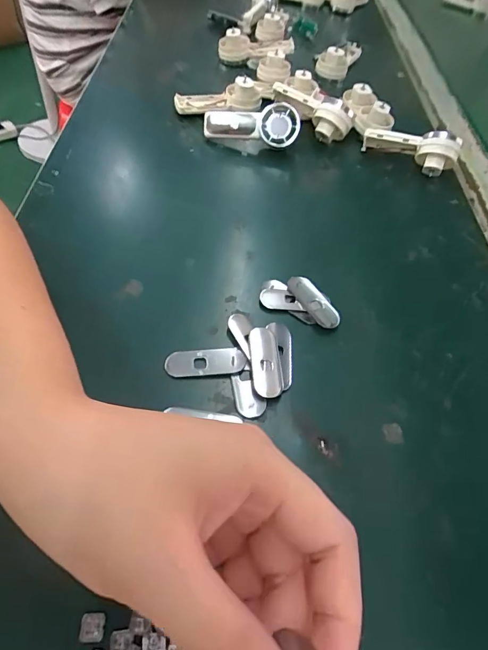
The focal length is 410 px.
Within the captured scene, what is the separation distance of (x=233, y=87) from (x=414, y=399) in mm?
367

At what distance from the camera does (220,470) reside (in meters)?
0.126

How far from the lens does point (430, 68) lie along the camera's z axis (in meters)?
0.533

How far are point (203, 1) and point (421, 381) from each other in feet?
2.143

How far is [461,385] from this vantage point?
0.910ft

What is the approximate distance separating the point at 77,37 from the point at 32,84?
37.97 inches

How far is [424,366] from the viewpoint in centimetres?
28.7

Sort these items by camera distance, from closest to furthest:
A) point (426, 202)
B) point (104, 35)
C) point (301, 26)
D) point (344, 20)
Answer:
point (426, 202) < point (301, 26) < point (344, 20) < point (104, 35)

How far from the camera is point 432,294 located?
326 mm

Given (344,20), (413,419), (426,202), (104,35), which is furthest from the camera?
(104,35)

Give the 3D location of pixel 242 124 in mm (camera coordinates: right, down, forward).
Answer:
(-1, -202, 417)

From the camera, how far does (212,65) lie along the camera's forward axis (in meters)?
0.540

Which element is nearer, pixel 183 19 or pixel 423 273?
pixel 423 273

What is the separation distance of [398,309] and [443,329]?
0.034 meters

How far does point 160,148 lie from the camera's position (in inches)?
17.43

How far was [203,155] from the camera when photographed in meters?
0.409

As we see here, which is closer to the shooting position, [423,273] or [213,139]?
[423,273]

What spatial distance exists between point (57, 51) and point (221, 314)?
0.807 meters

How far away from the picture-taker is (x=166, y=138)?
1.426ft

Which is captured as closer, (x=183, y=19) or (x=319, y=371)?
(x=319, y=371)

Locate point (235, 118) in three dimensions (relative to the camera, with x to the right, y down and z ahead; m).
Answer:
(-0.009, -0.208, 0.418)

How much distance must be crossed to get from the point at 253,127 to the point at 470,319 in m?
0.271

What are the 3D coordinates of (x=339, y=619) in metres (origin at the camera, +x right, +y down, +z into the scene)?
(0.028, 0.086, 0.121)
